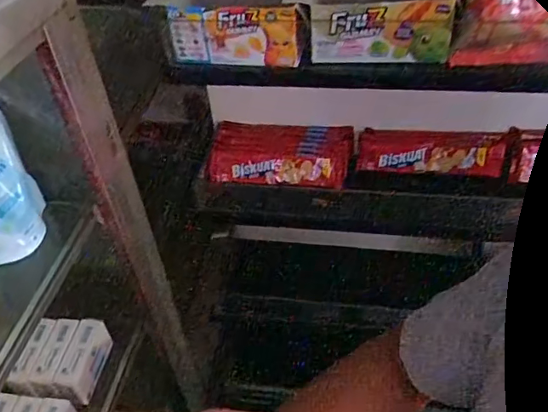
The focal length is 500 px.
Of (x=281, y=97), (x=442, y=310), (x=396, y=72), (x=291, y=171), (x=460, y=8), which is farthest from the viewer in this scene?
(x=442, y=310)

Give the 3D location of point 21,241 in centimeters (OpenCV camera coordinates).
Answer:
(-26.2, 3.7, 52.0)

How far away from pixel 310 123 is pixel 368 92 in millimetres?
192

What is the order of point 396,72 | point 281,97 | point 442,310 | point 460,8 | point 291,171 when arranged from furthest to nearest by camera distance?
1. point 442,310
2. point 291,171
3. point 281,97
4. point 396,72
5. point 460,8

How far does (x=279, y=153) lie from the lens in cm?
73.5

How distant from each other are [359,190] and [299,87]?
0.240 metres

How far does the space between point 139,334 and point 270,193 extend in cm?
29.0

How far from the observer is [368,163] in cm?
73.3

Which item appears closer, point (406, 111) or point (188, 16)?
point (188, 16)

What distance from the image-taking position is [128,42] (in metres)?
0.541

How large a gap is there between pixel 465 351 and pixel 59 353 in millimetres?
589

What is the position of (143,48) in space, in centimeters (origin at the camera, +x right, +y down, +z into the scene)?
(-14.4, -17.4, 55.0)

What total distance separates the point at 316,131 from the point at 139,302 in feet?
1.207

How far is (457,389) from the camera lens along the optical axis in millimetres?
768

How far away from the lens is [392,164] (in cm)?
73.7

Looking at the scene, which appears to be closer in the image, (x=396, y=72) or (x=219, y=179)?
(x=396, y=72)

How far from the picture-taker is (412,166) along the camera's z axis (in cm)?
73.6

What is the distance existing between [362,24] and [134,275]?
0.465m

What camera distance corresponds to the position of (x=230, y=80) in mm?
567

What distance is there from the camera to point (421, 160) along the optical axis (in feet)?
2.398

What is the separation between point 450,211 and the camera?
2.483ft

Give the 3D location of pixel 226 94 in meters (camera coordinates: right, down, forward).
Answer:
(-0.056, -0.131, 0.590)
